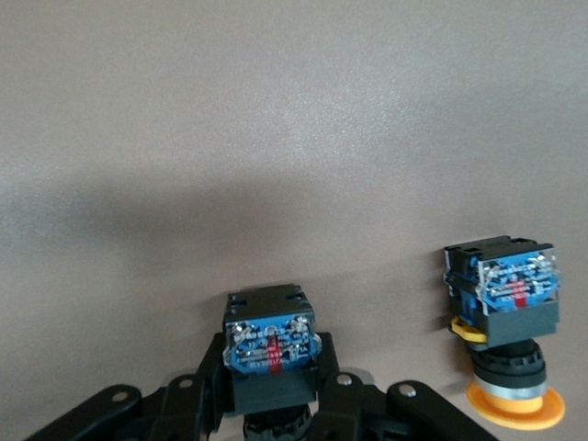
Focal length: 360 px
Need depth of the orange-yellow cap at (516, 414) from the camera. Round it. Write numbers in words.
fifteen centimetres
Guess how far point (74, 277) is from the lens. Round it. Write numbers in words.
fifteen centimetres
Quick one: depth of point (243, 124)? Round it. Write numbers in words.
fifteen centimetres
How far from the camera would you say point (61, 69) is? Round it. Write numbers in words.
fourteen centimetres
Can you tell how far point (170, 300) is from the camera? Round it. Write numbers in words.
sixteen centimetres
